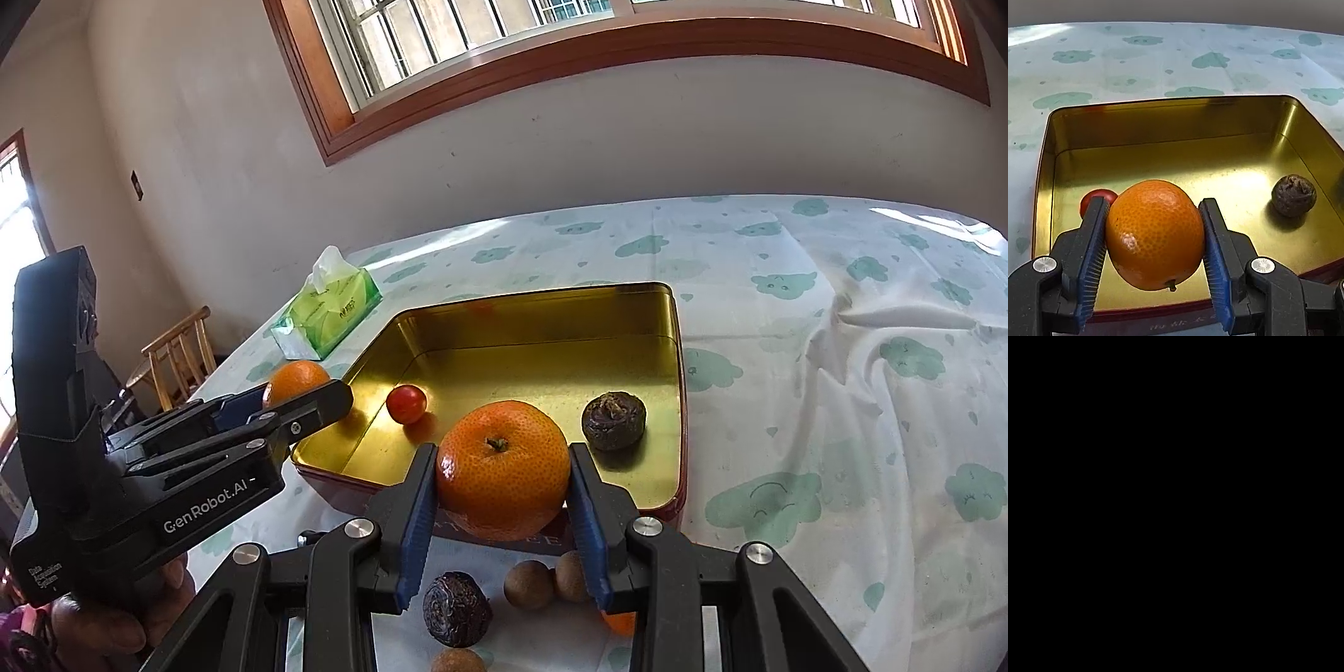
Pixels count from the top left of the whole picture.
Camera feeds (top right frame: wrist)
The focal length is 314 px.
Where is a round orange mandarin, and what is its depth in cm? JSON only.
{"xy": [1154, 233], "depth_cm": 9.5}
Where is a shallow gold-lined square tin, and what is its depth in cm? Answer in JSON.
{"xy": [1201, 130], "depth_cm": 30.3}
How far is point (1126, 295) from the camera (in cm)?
18.2
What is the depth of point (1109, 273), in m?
0.194
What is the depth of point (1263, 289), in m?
0.071
